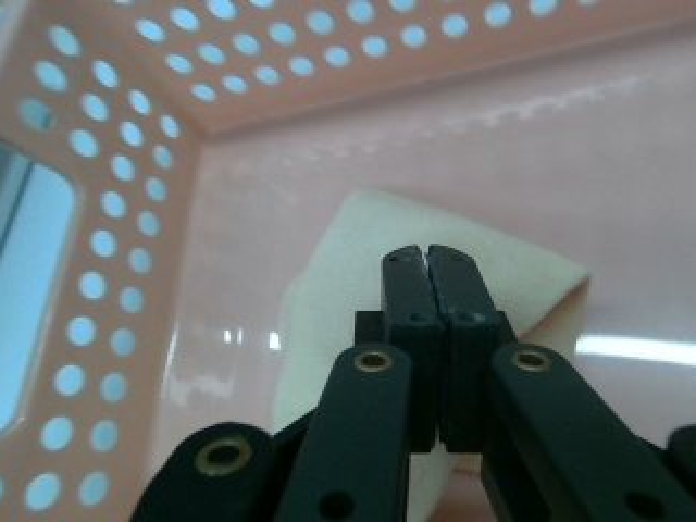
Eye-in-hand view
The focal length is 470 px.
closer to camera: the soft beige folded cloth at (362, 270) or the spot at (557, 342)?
spot at (557, 342)

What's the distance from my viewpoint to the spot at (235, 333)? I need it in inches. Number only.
7.0

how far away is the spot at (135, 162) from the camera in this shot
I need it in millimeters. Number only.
182

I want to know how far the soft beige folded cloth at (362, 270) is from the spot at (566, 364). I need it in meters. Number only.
0.086

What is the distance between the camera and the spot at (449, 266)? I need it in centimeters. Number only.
9.8

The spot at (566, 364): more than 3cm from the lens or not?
yes

